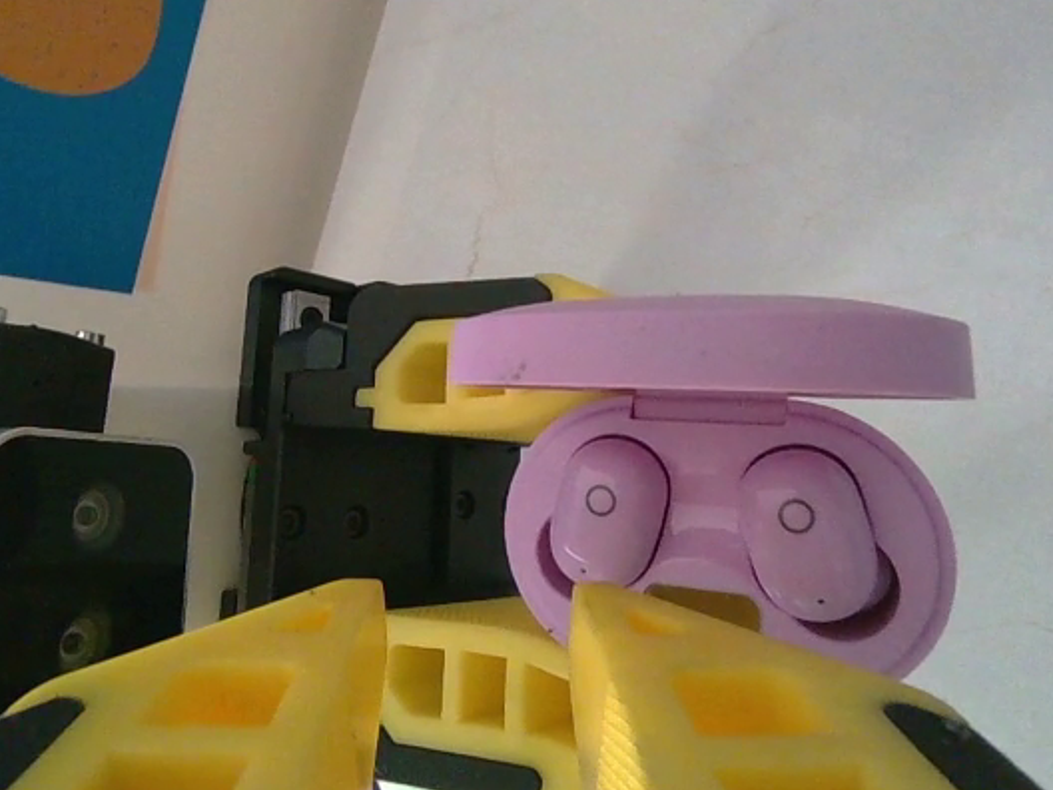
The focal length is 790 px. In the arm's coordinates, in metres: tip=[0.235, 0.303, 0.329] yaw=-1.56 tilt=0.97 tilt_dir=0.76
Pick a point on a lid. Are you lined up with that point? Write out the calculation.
Lid: at (663, 346)
Spot straight below the gripper: (1020, 526)
Error right in the image ≈ 0.029 m (measured parallel to the ground, though from here the point appears left of the landing spot)
Error up in the image ≈ 0.030 m
Image right, in the arm's axes = (cos(yaw), sin(yaw)) = (cos(-1.56), sin(-1.56)) = (0.011, -1.000)
Image up, in the arm's axes = (-sin(yaw), cos(yaw)) = (1.000, 0.011)
Move = error right × image right + error up × image up = 0.029 × (0.011, -1.000) + 0.030 × (1.000, 0.011) = (0.030, -0.029) m
Goal = tip + move = (0.235, 0.303) + (0.030, -0.029) = (0.265, 0.274) m
Length of the move = √(0.030² + (-0.029)²) = 0.042 m
Lined up (within 0.02 m)? 0.042 ≥ 0.02, so no
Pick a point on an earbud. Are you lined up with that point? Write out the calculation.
Earbud: at (818, 565)
Spot straight below the gripper: (1020, 526)
Error right in the image ≈ 0.030 m (measured parallel to the ground, though from here the point appears left of the landing spot)
Error up in the image ≈ 0.007 m (measured parallel to the ground, though from here the point appears below the landing spot)
Image right, in the arm's axes = (cos(yaw), sin(yaw)) = (cos(-1.56), sin(-1.56)) = (0.011, -1.000)
Image up, in the arm's axes = (-sin(yaw), cos(yaw)) = (1.000, 0.011)
Move = error right × image right + error up × image up = 0.030 × (0.011, -1.000) + 0.007 × (1.000, 0.011) = (0.007, -0.030) m
Goal = tip + move = (0.235, 0.303) + (0.007, -0.030) = (0.242, 0.273) m
Length of the move = √(0.007² + (-0.030)²) = 0.031 m
Lined up (within 0.02 m)? 0.031 ≥ 0.02, so no
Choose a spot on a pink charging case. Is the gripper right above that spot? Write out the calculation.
Pink charging case: at (712, 491)
Spot straight below the gripper: (1020, 526)
Error right in the image ≈ 0.018 m (measured parallel to the ground, though from here the point appears left of the landing spot)
Error up in the image ≈ 0.015 m
Image right, in the arm's axes = (cos(yaw), sin(yaw)) = (cos(-1.56), sin(-1.56)) = (0.011, -1.000)
Image up, in the arm's axes = (-sin(yaw), cos(yaw)) = (1.000, 0.011)
Move = error right × image right + error up × image up = 0.018 × (0.011, -1.000) + 0.015 × (1.000, 0.011) = (0.015, -0.018) m
Goal = tip + move = (0.235, 0.303) + (0.015, -0.018) = (0.250, 0.285) m
Length of the move = √(0.015² + (-0.018)²) = 0.023 m
Lined up (within 0.02 m)? 0.023 ≥ 0.02, so no
